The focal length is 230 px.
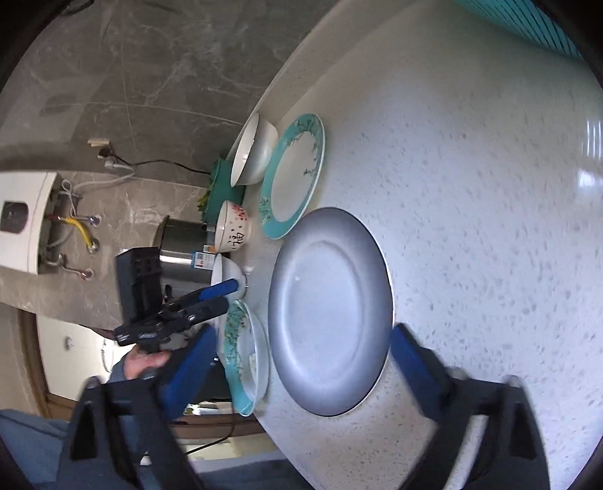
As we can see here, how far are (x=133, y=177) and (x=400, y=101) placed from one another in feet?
2.716

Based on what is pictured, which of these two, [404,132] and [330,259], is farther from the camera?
[330,259]

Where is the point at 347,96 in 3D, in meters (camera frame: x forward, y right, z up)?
(0.207, 0.050, 0.178)

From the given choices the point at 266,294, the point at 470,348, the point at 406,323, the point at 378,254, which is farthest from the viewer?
the point at 266,294

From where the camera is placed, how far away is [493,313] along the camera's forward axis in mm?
81

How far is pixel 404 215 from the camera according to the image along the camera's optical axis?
0.139 meters

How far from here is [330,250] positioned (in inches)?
8.14

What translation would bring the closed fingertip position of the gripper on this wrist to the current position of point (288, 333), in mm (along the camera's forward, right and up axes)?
(127, -17, -51)

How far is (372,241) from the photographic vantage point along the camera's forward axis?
0.160 m

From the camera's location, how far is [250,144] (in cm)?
42.0

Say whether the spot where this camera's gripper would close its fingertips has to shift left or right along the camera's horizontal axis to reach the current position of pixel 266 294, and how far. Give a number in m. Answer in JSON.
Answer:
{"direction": "left", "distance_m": 0.052}

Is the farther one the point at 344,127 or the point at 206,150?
the point at 206,150

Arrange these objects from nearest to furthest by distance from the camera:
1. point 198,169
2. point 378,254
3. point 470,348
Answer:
point 470,348
point 378,254
point 198,169

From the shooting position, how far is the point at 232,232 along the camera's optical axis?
0.401 m

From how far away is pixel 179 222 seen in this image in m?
0.536

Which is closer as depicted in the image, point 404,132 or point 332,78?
point 404,132

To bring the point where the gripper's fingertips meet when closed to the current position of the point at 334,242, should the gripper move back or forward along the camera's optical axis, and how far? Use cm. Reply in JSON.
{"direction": "forward", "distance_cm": 7.2}

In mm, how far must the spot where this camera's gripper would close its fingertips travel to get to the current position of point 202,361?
61

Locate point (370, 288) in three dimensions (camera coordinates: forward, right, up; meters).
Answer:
(0.157, 0.048, -0.021)

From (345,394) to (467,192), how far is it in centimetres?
16.5

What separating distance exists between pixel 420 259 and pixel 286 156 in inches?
10.51

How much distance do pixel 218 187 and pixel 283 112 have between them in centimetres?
22.4

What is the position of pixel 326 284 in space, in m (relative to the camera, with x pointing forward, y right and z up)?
(0.207, 0.022, -0.023)

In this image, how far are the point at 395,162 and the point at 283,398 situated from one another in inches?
10.81

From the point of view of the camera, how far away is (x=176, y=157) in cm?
53.7

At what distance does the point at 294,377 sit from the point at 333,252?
141 millimetres

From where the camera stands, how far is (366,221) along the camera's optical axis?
0.171m
